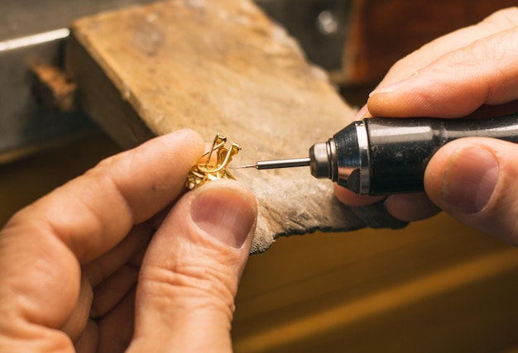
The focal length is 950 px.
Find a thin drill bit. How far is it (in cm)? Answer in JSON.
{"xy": [278, 164], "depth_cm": 22.6}
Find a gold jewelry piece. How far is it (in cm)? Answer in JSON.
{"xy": [212, 165], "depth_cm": 22.9}
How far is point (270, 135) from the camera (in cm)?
25.5
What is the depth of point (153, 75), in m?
0.265
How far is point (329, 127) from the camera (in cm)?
26.1
